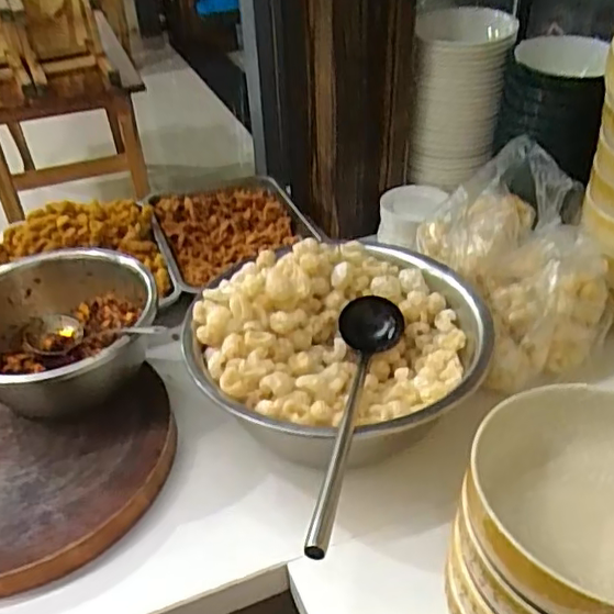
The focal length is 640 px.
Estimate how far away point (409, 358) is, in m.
0.729
